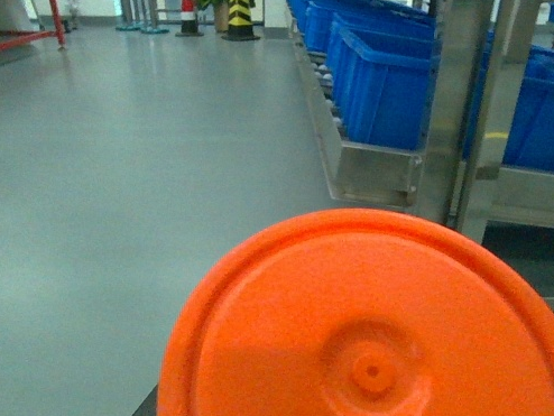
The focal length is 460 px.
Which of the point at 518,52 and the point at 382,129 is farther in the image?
the point at 382,129

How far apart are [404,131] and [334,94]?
29.7cm

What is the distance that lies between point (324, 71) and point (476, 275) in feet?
4.622

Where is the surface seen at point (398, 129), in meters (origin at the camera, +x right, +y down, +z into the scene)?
(0.217, -0.141, 0.811)

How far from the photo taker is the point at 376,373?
0.070 metres

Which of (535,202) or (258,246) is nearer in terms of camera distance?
(258,246)

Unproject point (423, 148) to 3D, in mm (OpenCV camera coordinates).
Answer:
(237, -97, 732)

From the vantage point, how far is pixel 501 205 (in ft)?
2.755

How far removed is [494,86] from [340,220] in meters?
0.651

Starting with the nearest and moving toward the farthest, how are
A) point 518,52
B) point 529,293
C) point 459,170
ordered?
point 529,293 < point 518,52 < point 459,170

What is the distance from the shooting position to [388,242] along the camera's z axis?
72 mm

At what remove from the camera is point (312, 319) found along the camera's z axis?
0.238ft

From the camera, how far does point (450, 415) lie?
6.7 cm

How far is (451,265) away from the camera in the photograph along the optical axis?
0.071 metres

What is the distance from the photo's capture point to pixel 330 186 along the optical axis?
2.809 feet

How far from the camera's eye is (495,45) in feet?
2.081
